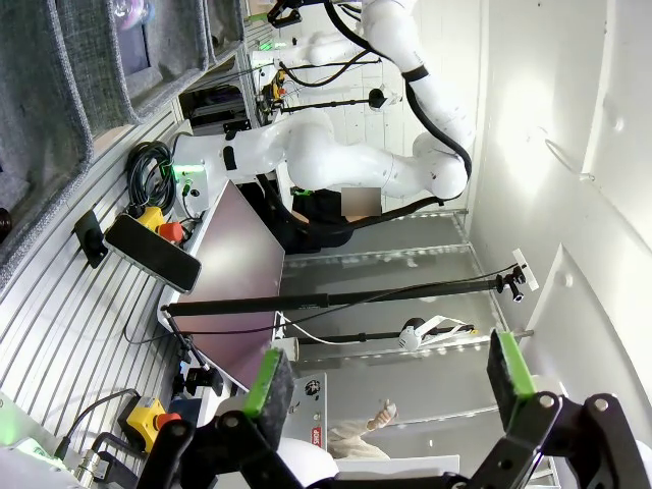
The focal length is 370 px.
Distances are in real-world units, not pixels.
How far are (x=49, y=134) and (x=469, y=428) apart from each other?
3085mm

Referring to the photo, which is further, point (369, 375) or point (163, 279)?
point (369, 375)

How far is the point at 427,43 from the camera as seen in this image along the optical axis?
9.714ft

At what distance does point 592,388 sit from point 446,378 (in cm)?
126.9

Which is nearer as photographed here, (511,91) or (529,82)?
(529,82)

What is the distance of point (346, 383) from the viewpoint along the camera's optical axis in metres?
2.945

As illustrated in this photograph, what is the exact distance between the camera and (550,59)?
197.6cm

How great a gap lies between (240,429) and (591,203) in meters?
2.408

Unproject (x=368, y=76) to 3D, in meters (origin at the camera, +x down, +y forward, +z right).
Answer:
(-1.579, 3.086, 0.379)

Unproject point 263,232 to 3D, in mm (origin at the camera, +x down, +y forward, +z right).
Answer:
(-60, 1226, -213)

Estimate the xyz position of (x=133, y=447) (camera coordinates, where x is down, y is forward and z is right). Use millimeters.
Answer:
(356, 534, -348)

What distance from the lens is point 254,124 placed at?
1835 millimetres

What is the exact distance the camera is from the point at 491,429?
2.512 m

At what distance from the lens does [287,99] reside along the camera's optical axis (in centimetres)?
252.8

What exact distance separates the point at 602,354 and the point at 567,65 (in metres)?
1.841

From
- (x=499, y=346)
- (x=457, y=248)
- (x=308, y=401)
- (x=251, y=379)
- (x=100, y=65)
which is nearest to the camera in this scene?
(x=499, y=346)

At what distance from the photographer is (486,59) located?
2.998 m

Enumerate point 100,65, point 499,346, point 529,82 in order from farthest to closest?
point 529,82
point 100,65
point 499,346

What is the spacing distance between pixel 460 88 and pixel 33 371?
12.457 ft

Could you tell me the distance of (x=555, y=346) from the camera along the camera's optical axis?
2334 mm

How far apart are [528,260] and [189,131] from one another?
107.90 inches

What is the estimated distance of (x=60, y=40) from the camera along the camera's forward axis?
0.186 metres

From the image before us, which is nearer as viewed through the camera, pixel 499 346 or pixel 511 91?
pixel 499 346
